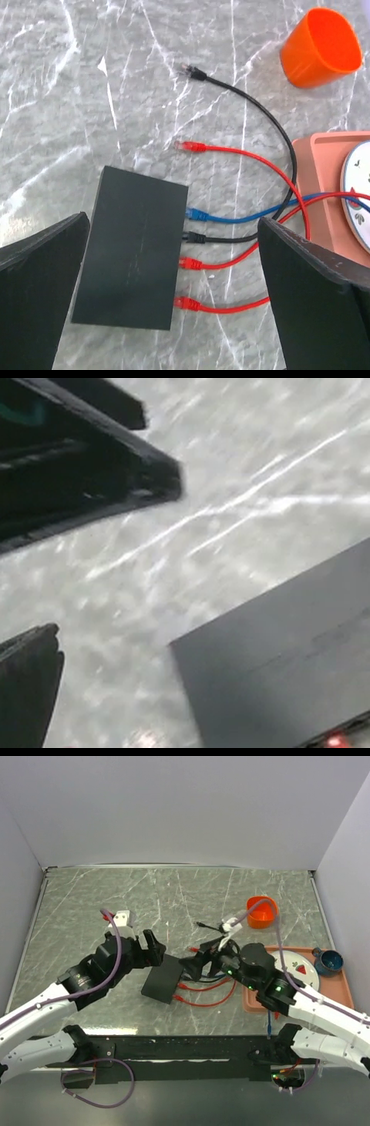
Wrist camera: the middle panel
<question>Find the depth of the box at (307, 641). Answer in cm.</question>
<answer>36.1 cm</answer>
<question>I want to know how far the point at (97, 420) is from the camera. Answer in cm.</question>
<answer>18.1 cm</answer>
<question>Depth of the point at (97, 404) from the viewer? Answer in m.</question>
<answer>0.268 m</answer>
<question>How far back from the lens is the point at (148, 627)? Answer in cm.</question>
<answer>44.6 cm</answer>
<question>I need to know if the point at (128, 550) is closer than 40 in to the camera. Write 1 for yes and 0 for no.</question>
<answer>1</answer>
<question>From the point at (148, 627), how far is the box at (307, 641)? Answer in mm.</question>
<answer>132 mm</answer>
